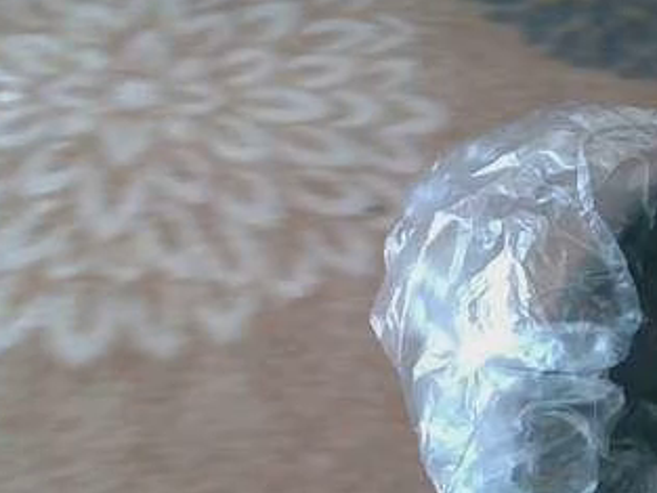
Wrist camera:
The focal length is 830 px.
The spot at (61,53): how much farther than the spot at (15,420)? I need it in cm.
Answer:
Something like 16.9 cm.
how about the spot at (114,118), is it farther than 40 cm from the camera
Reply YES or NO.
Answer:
YES
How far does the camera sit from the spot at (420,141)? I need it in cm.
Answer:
62.3 cm, roughly.
